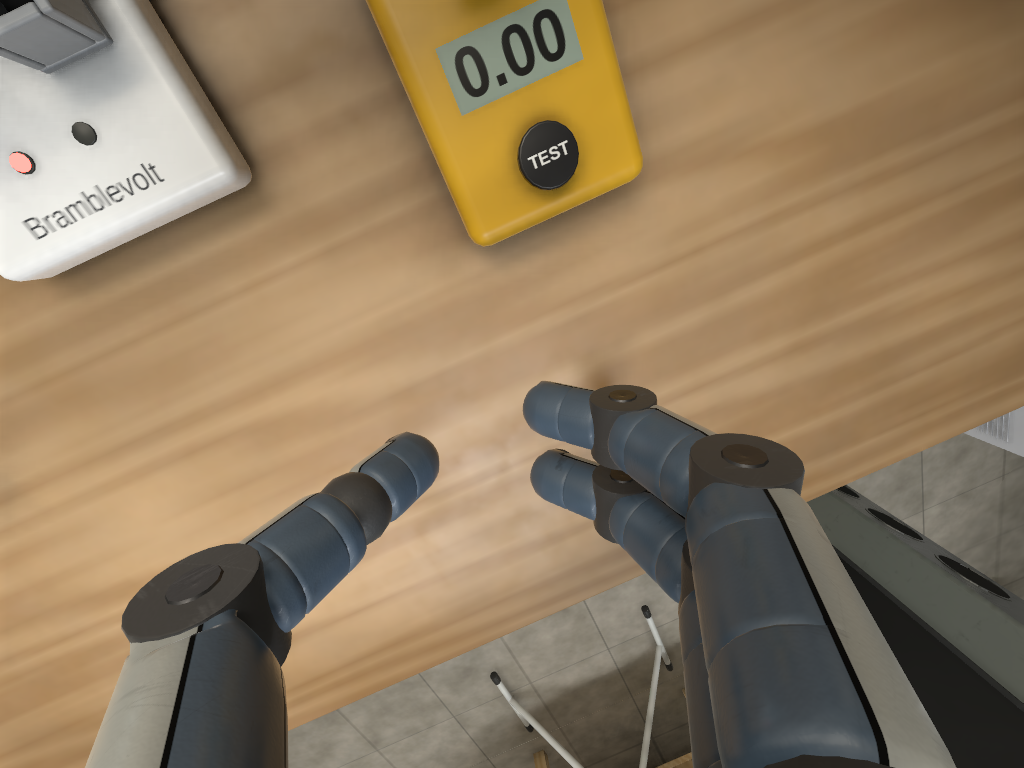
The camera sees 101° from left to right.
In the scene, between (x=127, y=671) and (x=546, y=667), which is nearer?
(x=127, y=671)

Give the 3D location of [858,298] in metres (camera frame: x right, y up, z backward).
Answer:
(0.195, 0.048, -0.236)

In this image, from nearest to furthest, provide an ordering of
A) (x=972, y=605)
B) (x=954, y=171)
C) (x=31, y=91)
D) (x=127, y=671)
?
(x=127, y=671), (x=31, y=91), (x=954, y=171), (x=972, y=605)

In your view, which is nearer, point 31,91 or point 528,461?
point 31,91

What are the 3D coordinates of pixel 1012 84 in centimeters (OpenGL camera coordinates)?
(24.6, 14.7, -20.6)

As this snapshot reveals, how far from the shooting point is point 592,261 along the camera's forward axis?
0.207 meters

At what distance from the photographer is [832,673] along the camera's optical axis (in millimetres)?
39

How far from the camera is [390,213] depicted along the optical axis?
0.187 meters

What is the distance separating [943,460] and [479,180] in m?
2.141

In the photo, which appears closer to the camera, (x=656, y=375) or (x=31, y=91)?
(x=31, y=91)

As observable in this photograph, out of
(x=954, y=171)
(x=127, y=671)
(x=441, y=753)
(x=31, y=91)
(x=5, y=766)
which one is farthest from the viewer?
(x=441, y=753)

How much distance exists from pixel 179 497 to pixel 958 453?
2.253 m

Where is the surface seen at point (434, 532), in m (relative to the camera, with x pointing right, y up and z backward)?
(-0.046, -0.089, -0.251)

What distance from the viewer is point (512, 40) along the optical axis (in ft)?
0.496

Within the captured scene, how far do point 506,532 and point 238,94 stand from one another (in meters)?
0.248

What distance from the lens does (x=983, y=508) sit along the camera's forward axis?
1666 mm

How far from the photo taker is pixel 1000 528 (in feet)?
5.657

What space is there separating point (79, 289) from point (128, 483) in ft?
0.320

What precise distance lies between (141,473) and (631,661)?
6.381 ft

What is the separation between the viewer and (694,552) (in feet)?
0.210

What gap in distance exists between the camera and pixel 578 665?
1654 millimetres

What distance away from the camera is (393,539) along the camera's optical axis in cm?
24.8

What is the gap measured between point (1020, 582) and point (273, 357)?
3052 millimetres
